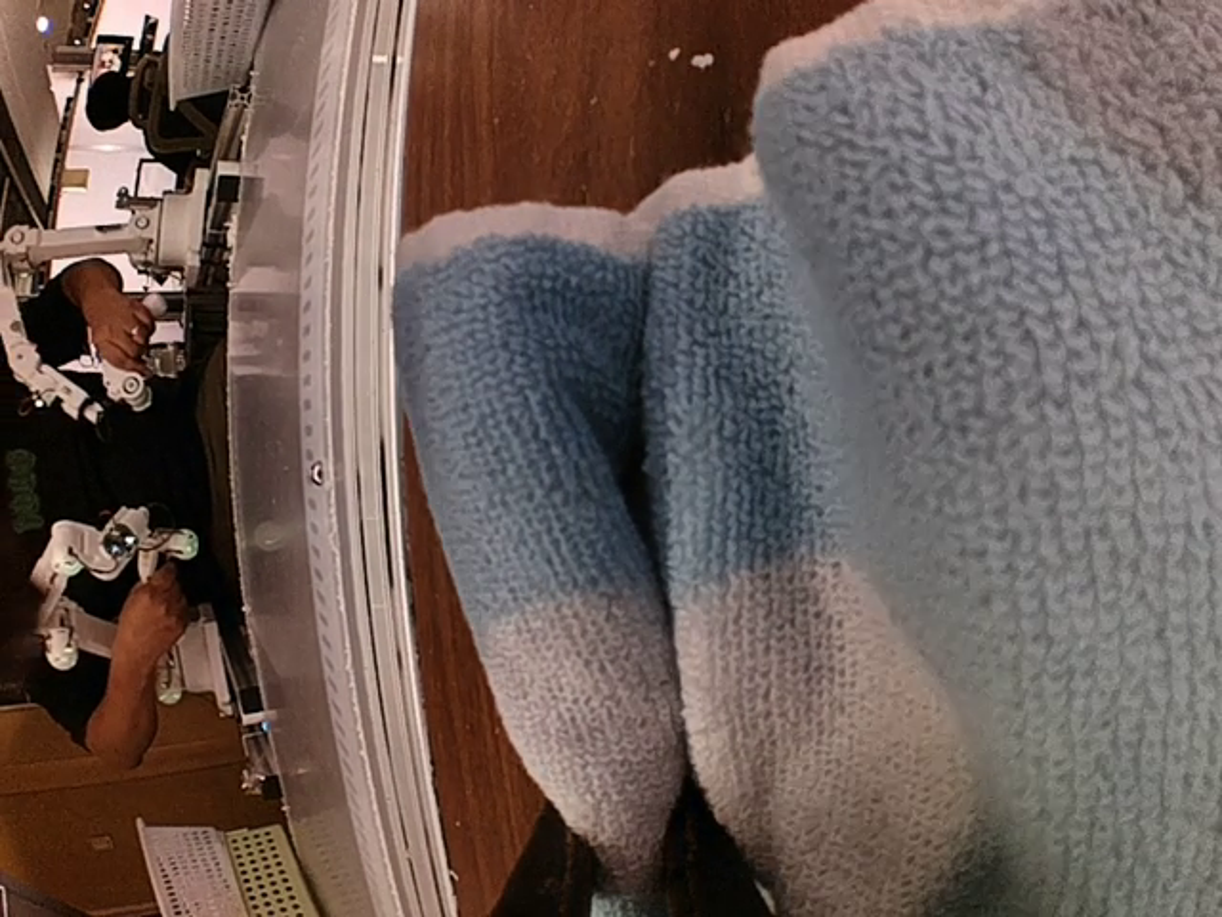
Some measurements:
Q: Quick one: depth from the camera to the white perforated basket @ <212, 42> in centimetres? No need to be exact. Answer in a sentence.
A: Measured from the camera, the white perforated basket @ <212, 42> is 53 centimetres away.
